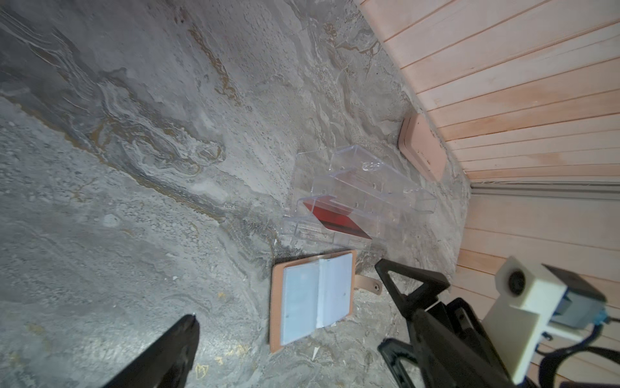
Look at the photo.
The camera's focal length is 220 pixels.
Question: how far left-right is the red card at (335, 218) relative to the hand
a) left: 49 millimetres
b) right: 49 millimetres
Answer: b

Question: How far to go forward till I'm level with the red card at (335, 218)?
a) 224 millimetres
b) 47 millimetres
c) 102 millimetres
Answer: a

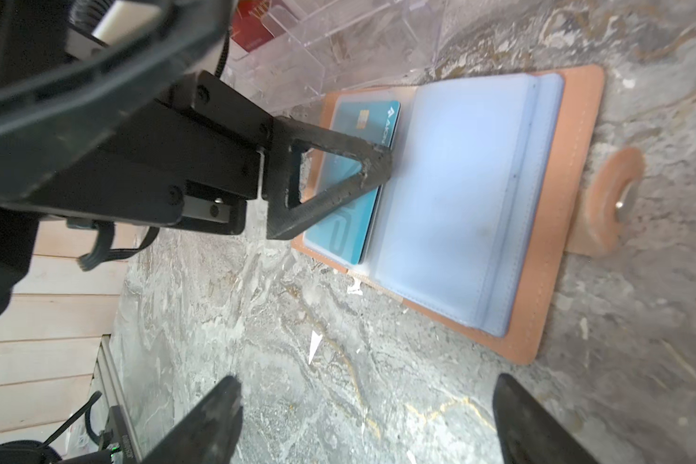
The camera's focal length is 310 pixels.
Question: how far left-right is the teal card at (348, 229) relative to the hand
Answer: left: 13 millimetres

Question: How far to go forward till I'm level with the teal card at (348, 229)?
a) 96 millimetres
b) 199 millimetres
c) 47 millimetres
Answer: a

